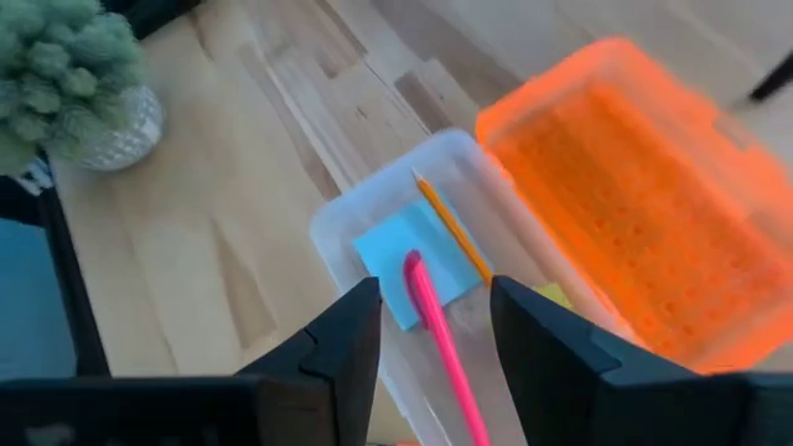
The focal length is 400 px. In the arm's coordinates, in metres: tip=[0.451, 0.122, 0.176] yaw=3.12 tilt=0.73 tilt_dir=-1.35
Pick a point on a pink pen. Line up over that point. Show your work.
Pink pen: pixel (434, 323)
Going straight down, the gripper lands at: (475, 338)
Error right in the image ≈ -0.025 m
Error up in the image ≈ 0.008 m
Image right, in the arm's axes = (cos(yaw), sin(yaw)) = (cos(3.12), sin(3.12)) = (-1.000, 0.022)
Image up, in the arm's axes = (-sin(yaw), cos(yaw)) = (-0.022, -1.000)
Move = error right * image right + error up * image up = -0.025 * (-1.000, 0.022) + 0.008 * (-0.022, -1.000) = (0.025, -0.009) m
New position = tip + move = (0.451, 0.122) + (0.025, -0.009) = (0.476, 0.113) m
Length of the move = sqrt(0.025^2 + (-0.009)^2) = 0.027 m
Lined up before moving (within 0.02 m)? 0.027 >= 0.02, so no
